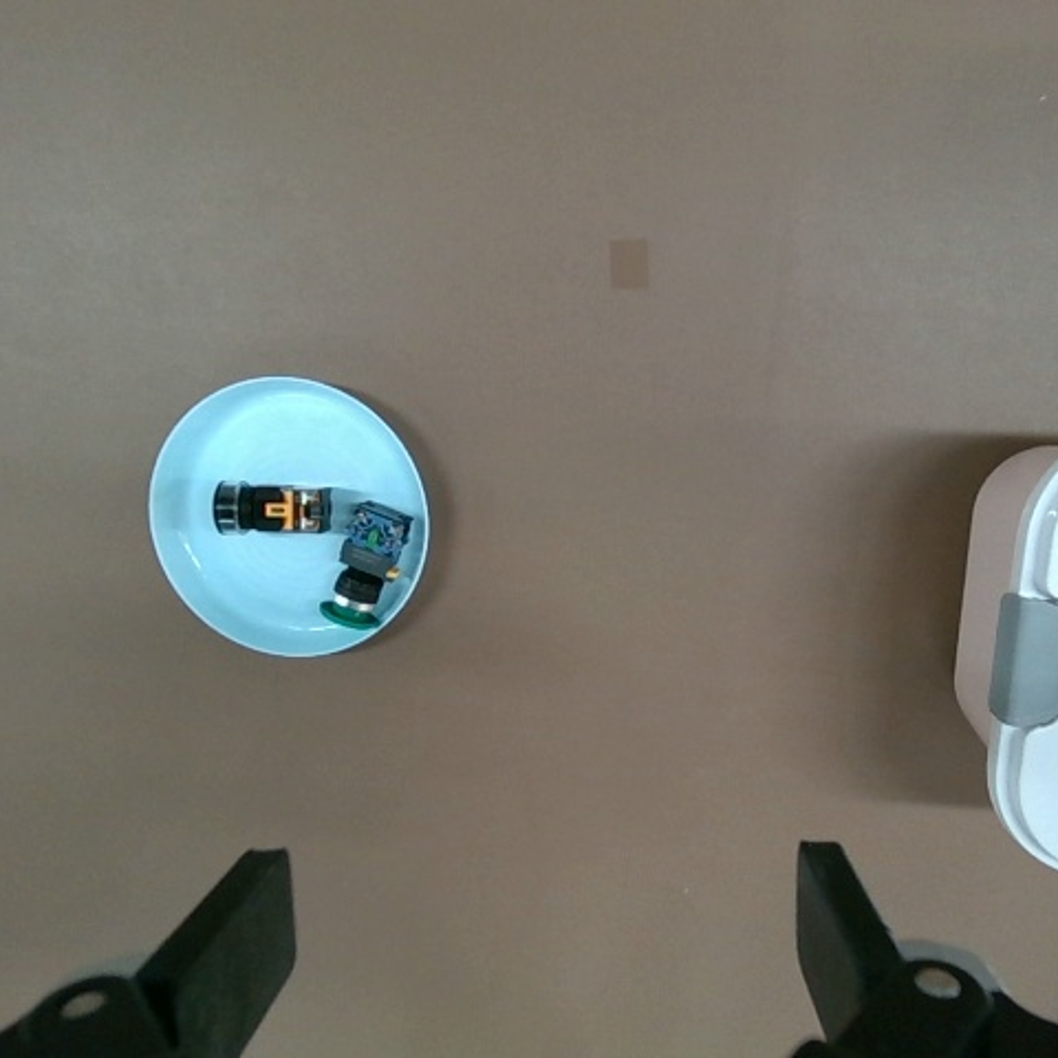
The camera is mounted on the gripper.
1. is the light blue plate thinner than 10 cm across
No
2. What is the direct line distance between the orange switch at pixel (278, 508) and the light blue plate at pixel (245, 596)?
The distance is about 8.6 cm.
